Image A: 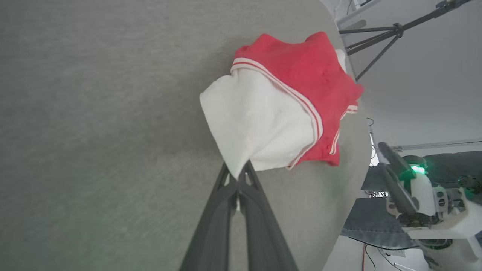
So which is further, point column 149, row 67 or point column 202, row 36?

Point column 202, row 36

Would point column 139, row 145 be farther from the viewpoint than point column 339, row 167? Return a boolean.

False

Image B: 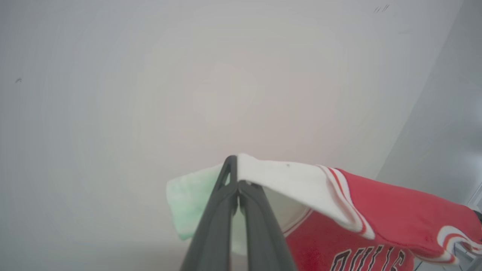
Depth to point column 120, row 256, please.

About 37.4 centimetres

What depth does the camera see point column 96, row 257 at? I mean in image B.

About 36.3 centimetres

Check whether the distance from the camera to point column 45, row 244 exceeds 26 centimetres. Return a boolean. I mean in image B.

True

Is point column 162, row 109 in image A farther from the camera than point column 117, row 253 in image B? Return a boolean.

False

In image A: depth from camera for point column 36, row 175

About 11.2 centimetres

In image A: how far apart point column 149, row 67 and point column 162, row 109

About 4.3 centimetres

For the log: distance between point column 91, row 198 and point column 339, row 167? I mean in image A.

About 41.5 centimetres

